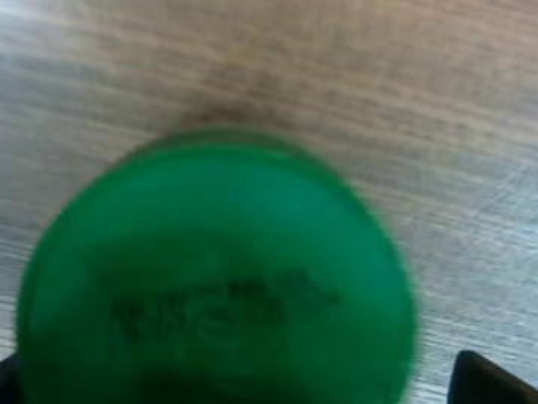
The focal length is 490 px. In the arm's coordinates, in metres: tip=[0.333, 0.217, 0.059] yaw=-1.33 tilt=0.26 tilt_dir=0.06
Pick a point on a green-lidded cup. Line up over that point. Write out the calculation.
Green-lidded cup: at (214, 321)
Going straight down, the gripper lands at: (247, 374)
Error right in the picture: about -0.006 m
Error up in the picture: about 0.019 m
Picture right, in the arm's axes = (cos(yaw), sin(yaw)) = (cos(-1.33), sin(-1.33)) = (0.238, -0.971)
Picture up, in the arm's axes = (-sin(yaw), cos(yaw)) = (0.971, 0.238)
Move = error right * picture right + error up * picture up = -0.006 * (0.238, -0.971) + 0.019 * (0.971, 0.238) = (0.017, 0.010) m
Target = tip + move = (0.333, 0.217) + (0.017, 0.010) = (0.350, 0.227) m
Distance to move = sqrt(0.017^2 + 0.010^2) = 0.01972 m
Already lined up (within 0.02 m)? 0.01972 < 0.02, so yes
